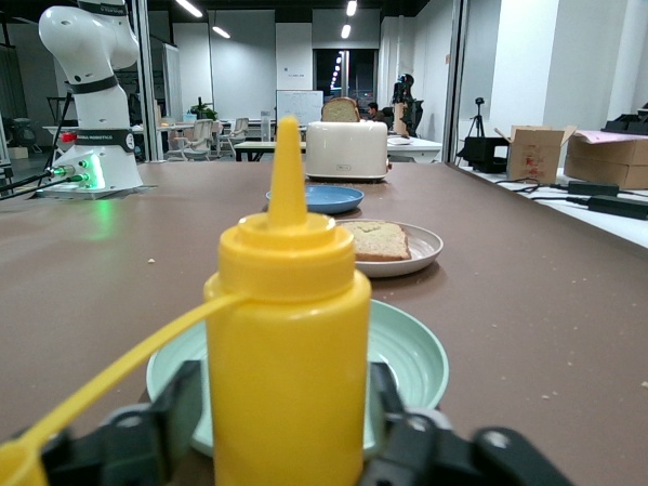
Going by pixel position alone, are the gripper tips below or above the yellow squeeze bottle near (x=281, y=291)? below
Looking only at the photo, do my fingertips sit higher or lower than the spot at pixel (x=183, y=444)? higher
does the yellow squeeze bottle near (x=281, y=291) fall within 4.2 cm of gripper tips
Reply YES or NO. NO
